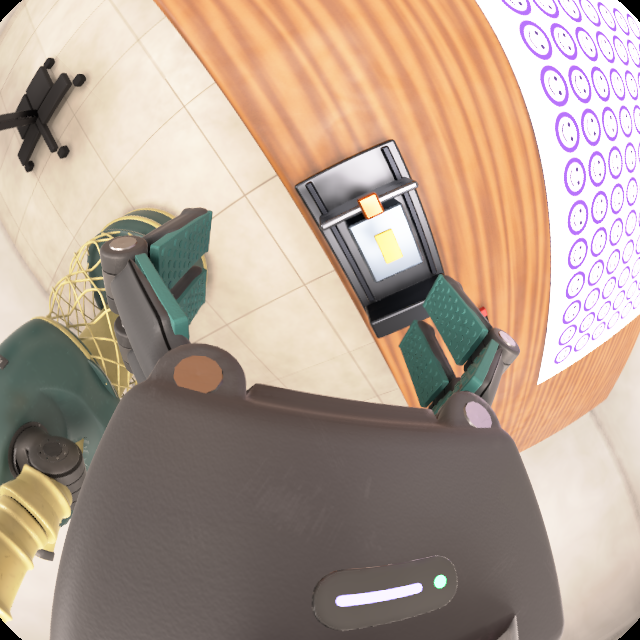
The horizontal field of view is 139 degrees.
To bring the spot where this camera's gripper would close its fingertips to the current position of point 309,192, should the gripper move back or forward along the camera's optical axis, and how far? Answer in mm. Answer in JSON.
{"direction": "forward", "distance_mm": 79}

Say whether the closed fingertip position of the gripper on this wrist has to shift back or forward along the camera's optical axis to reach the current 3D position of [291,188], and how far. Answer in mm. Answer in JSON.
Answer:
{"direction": "forward", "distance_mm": 96}

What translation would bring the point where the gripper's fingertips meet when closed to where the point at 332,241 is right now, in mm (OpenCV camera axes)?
(12, -57, 114)

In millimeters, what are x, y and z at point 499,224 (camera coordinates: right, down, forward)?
(203, -108, 236)

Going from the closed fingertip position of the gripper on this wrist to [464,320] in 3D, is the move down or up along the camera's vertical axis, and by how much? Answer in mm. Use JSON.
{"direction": "down", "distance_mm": 17}

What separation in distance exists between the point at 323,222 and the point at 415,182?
0.081 m

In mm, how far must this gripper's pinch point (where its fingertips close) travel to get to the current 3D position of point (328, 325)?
1129

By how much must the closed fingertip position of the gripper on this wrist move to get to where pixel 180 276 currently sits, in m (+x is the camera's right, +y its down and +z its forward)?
(-0.052, 0.001, -0.039)

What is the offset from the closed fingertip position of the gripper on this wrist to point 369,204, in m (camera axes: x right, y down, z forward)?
(0.037, -0.069, 0.053)

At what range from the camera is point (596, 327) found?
327 mm

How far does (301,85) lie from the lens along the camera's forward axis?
16.4 cm

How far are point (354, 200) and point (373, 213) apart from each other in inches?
1.31

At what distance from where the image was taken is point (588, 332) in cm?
33.4

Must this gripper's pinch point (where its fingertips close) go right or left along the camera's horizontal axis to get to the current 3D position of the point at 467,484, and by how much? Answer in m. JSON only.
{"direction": "right", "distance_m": 0.024}

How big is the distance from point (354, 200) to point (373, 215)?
0.034m

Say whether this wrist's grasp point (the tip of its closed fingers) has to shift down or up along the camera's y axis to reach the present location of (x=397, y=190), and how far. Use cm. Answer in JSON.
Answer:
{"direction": "up", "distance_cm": 8.3}

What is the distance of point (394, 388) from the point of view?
1.554 meters

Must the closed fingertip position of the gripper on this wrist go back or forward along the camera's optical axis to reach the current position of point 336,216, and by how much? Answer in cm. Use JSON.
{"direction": "forward", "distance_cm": 6.9}

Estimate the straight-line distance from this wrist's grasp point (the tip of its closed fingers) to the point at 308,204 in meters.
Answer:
0.127

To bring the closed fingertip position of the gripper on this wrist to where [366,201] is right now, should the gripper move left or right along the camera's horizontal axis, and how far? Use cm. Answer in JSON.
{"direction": "right", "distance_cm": 3.5}
